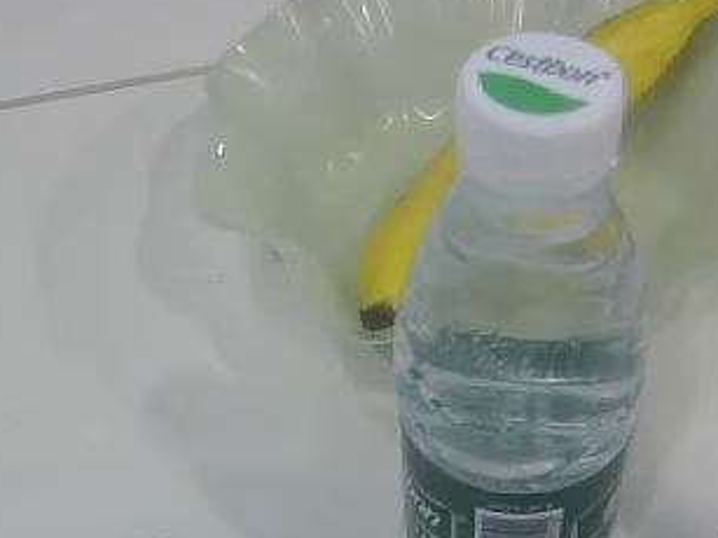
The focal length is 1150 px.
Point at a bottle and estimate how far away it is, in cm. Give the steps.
Pixel: (518, 321)
Edge pixels: (396, 346), (641, 346)
Apparent size = 641 − 396 = 245 px
Physical size ≈ 5.5 cm
Depth = focal length × physical size ÷ apparent size = 1150 × 5.5 ÷ 245 = 25.8 cm
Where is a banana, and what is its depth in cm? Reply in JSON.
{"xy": [649, 31], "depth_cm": 43.1}
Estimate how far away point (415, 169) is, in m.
0.461
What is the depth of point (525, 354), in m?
0.244
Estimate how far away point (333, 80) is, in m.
0.454
